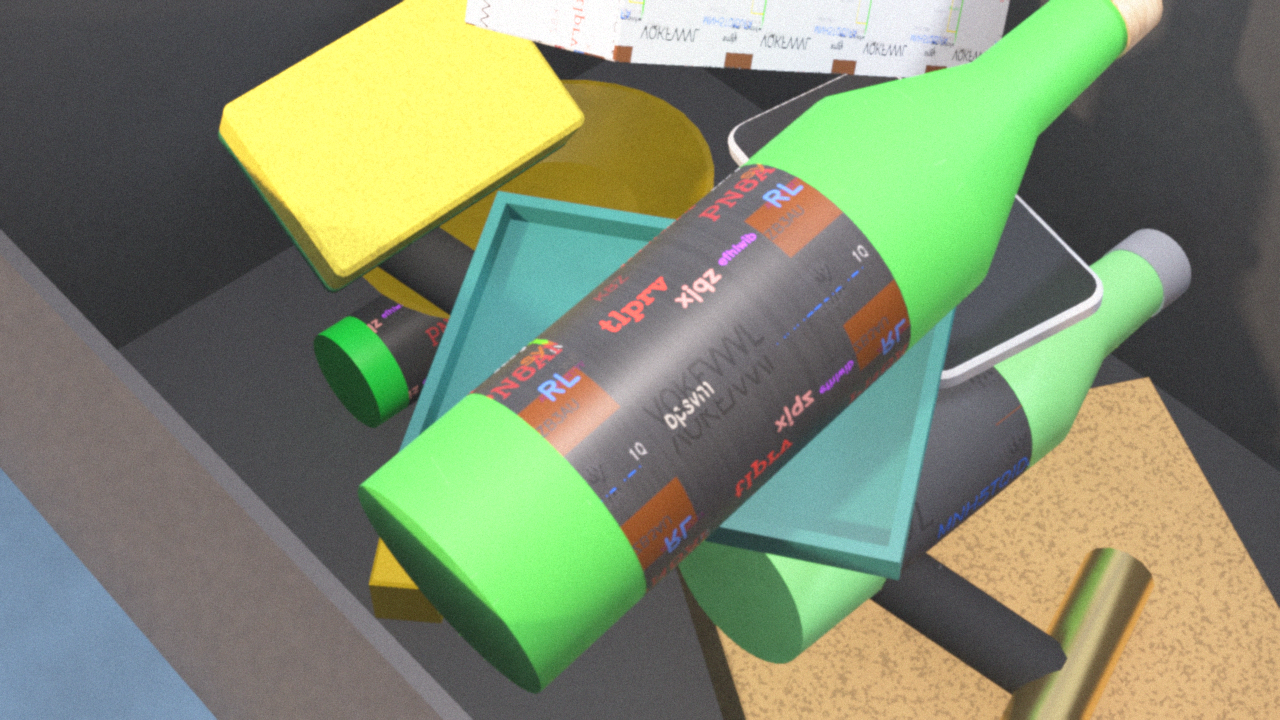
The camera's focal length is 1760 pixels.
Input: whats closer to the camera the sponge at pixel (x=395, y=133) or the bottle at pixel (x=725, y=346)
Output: Of the bottle at pixel (x=725, y=346) and the sponge at pixel (x=395, y=133), the one nearer the lens is the bottle.
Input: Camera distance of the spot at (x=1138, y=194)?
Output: The range from the camera to the spot at (x=1138, y=194) is 717 mm.
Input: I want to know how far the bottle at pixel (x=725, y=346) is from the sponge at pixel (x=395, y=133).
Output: Going straight from the bottle at pixel (x=725, y=346) to the sponge at pixel (x=395, y=133) covers 183 mm.
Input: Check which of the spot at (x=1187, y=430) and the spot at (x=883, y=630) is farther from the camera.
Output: Of the spot at (x=1187, y=430) and the spot at (x=883, y=630), the more distant from the viewpoint is the spot at (x=1187, y=430).
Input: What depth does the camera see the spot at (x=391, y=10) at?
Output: The spot at (x=391, y=10) has a depth from the camera of 619 mm.
